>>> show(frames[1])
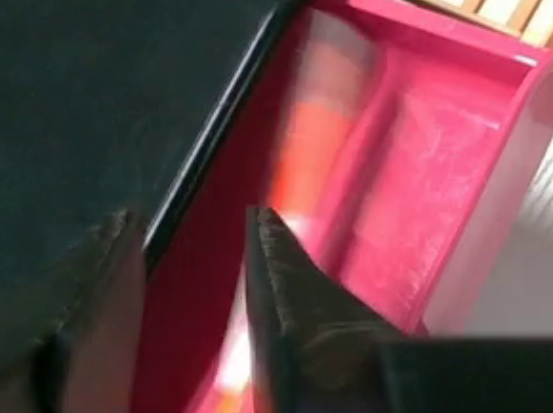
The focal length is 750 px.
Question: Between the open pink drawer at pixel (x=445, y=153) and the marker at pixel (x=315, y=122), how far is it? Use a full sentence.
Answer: The real-world distance between the marker at pixel (x=315, y=122) and the open pink drawer at pixel (x=445, y=153) is approximately 1.5 inches.

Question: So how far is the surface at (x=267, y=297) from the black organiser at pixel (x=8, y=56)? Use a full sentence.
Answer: The vector from the surface at (x=267, y=297) to the black organiser at pixel (x=8, y=56) has a length of 6.4 inches.

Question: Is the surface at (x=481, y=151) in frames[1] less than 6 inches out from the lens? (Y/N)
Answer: N

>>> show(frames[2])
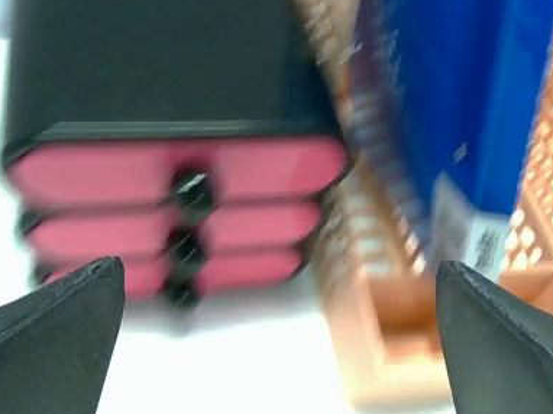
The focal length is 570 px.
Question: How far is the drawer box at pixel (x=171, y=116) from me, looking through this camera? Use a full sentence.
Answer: The camera depth at the drawer box at pixel (x=171, y=116) is 11.6 inches.

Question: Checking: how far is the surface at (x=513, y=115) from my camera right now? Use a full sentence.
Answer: The z-distance from the camera to the surface at (x=513, y=115) is 10.0 inches.

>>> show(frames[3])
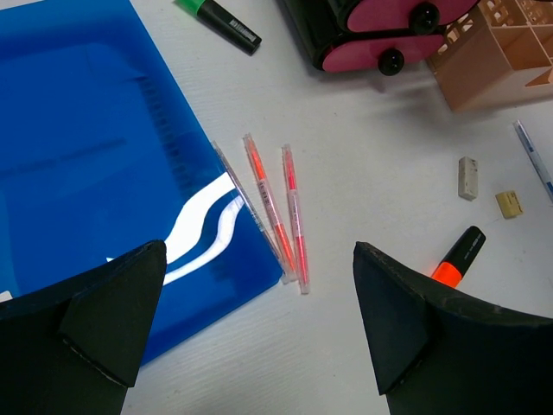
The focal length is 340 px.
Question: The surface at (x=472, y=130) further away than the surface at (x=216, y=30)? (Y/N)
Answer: Y

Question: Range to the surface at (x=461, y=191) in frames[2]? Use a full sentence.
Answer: The depth of the surface at (x=461, y=191) in frames[2] is 11.8 inches.

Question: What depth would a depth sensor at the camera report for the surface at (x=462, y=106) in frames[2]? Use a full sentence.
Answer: Looking through the camera, the surface at (x=462, y=106) in frames[2] is about 11.2 inches away.

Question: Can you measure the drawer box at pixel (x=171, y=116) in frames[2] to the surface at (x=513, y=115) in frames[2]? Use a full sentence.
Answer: The actual distance between the drawer box at pixel (x=171, y=116) in frames[2] and the surface at (x=513, y=115) in frames[2] is close to 6.5 inches.

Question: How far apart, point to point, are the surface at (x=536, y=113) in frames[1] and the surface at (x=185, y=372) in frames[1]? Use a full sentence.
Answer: The estimated distance from the surface at (x=185, y=372) in frames[1] to the surface at (x=536, y=113) in frames[1] is 5.1 inches.

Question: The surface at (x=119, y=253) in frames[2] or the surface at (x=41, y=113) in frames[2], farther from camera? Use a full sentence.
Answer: Given the surface at (x=119, y=253) in frames[2] and the surface at (x=41, y=113) in frames[2], the farther one from the lens is the surface at (x=119, y=253) in frames[2].

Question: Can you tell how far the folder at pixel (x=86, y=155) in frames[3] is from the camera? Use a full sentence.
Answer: As far as I can tell, the folder at pixel (x=86, y=155) in frames[3] is 11.0 inches from the camera.

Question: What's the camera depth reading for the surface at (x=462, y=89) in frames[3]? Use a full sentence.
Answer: The surface at (x=462, y=89) in frames[3] is at a depth of 17.6 inches.

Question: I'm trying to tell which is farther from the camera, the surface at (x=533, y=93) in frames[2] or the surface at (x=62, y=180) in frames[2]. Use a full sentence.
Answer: In terms of distance to the camera, between the surface at (x=533, y=93) in frames[2] and the surface at (x=62, y=180) in frames[2] the larger belongs to the surface at (x=62, y=180) in frames[2].

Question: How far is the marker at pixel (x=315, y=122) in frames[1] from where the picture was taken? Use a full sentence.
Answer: The marker at pixel (x=315, y=122) in frames[1] appears at a camera distance of 8.5 inches.

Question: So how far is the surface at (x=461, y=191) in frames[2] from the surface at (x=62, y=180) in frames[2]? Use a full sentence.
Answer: The segment joining the surface at (x=461, y=191) in frames[2] and the surface at (x=62, y=180) in frames[2] has a length of 8.2 inches.

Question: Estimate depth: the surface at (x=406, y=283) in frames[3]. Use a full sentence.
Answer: The camera sees the surface at (x=406, y=283) in frames[3] at a depth of 3.7 inches.

